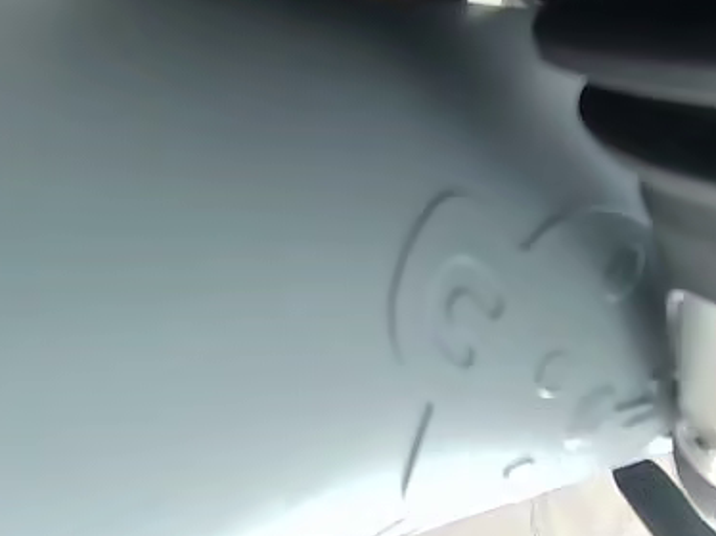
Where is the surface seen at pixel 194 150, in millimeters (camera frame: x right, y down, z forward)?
(-18, -13, 69)

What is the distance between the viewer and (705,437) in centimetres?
8.7

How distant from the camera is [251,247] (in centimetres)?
6.9

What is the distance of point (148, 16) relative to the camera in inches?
2.86

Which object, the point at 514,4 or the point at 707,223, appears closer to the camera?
the point at 707,223

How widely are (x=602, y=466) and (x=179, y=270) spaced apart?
69 millimetres

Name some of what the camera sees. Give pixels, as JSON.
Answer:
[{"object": "mug", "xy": [217, 291]}]

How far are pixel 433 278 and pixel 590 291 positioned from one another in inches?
1.01

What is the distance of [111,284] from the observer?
6.6cm

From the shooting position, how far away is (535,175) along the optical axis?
0.265 feet

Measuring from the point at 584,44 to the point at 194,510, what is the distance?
0.225 ft

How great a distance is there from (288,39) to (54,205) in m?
0.033

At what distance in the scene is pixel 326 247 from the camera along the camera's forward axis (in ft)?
0.234

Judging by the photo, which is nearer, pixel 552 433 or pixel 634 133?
pixel 634 133

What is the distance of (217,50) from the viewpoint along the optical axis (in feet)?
0.238

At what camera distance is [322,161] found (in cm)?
7.2

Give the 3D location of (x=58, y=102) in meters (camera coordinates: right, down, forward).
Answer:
(-0.032, -0.018, 0.067)
